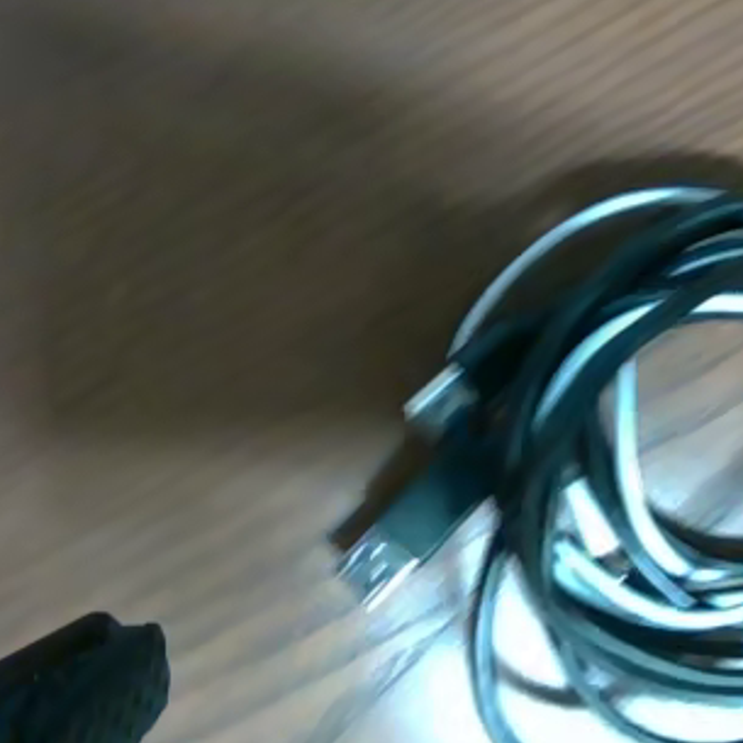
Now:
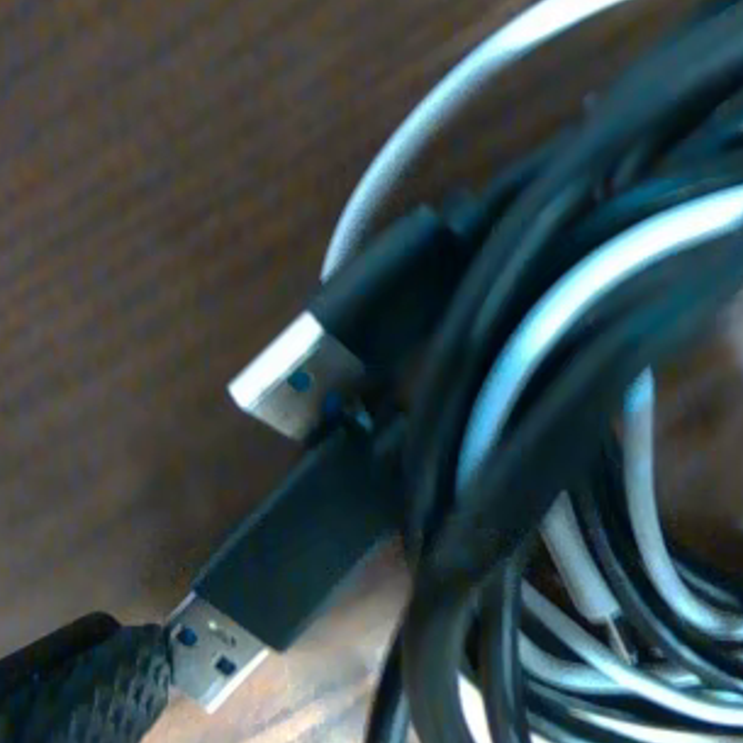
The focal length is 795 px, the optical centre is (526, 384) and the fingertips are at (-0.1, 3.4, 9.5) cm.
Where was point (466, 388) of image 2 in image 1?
[534, 396]
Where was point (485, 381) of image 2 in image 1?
[545, 390]
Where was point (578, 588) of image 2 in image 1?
[592, 527]
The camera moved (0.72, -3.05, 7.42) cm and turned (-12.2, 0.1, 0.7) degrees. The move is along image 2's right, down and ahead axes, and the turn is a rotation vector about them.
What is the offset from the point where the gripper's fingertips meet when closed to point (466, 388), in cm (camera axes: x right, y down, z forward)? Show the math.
Match in image 1: (534, 396)
Lens distortion: small
Without the rotation = (534, 396) rotated by (12.2, -0.1, -0.7) degrees = (532, 225)
Disparity in y = 225 − 388 = -163 px
Pixels from centre = 225 − 384 = -159 px
Depth = (focal length × move down − pixels from centre × move ahead) ÷ disparity = (795 × (-3.05) − (-159) × 7.42) ÷ (-163) = (-2424.75 − (-1179.78)) ÷ (-163) = -1244.97 ÷ (-163) = 7.6 cm
Right of the camera = (x − centre x) × depth ÷ focal length = (466 − 526) × 7.6 ÷ 795 = -0.6 cm
Down from the camera = (y − centre y) × depth ÷ focal length = (388 − 384) × 7.6 ÷ 795 = 0.0 cm
Offset = (right, down, depth) − fingertips = (-0.6, 0.0, 7.6) − (-0.1, 3.4, 9.5) = (-0.5, -3.4, -1.9) cm
Between the fingers? no
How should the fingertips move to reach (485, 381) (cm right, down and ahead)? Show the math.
Match in image 1: (545, 390)
Lens distortion: small
Without the rotation = (545, 390) rotated by (12.2, -0.1, -0.7) degrees = (543, 218)
Disparity in y = 218 − 381 = -163 px
Pixels from centre = 218 − 384 = -166 px
Depth = (focal length × move down − pixels from centre × move ahead) ÷ disparity = (795 × (-3.05) − (-166) × 7.42) ÷ (-163) = (-2424.75 − (-1231.72)) ÷ (-163) = -1193.03 ÷ (-163) = 7.3 cm
Right of the camera = (x − centre x) × depth ÷ focal length = (485 − 526) × 7.3 ÷ 795 = -0.4 cm
Down from the camera = (y − centre y) × depth ÷ focal length = (381 − 384) × 7.3 ÷ 795 = 0.0 cm
Offset = (right, down, depth) − fingertips = (-0.4, 0.0, 7.3) − (-0.1, 3.4, 9.5) = (-0.3, -3.4, -2.2) cm
Between the fingers? no
